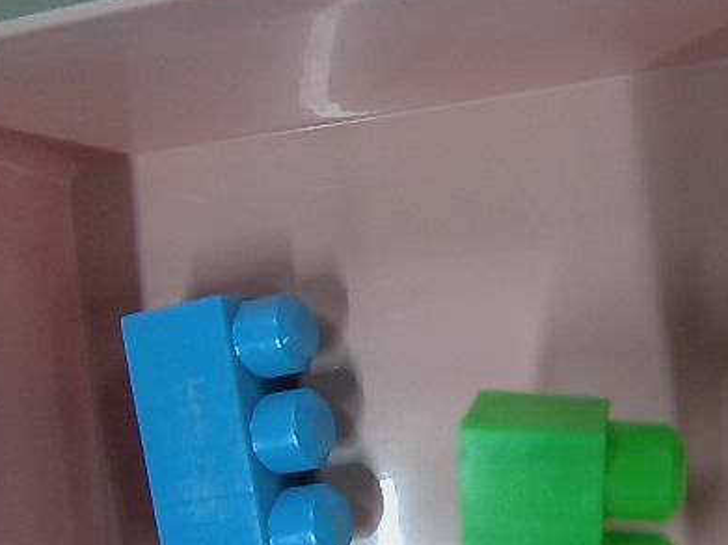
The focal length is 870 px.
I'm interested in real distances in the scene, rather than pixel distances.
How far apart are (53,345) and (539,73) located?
0.20 m

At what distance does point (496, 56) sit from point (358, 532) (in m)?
0.17

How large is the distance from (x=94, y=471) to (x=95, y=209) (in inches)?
3.87

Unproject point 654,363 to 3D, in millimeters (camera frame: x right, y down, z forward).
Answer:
(92, 29, 267)

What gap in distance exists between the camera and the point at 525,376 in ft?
0.92

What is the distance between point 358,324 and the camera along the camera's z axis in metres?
0.30

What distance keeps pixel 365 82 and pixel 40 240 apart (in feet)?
0.45

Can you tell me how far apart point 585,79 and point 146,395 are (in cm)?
17.5

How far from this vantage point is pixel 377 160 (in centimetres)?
30.2

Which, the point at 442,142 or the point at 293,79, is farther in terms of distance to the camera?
the point at 442,142

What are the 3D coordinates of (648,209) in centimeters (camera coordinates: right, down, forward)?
(9.0, -2.0, 27.0)

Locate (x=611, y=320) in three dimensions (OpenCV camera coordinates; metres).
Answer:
(0.080, 0.015, 0.272)

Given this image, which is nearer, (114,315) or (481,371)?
(481,371)

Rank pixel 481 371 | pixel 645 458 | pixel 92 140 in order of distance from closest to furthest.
pixel 645 458 → pixel 481 371 → pixel 92 140

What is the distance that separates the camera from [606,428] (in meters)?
0.23

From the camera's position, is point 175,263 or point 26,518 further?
point 175,263

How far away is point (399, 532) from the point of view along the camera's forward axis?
29.4 cm

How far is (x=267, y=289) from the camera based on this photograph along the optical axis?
31.4 centimetres

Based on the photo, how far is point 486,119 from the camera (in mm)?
289

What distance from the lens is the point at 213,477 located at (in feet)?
0.92

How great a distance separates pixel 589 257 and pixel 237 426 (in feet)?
0.41

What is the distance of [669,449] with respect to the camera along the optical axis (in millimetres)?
227

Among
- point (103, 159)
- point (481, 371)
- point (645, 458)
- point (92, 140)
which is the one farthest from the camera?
point (103, 159)
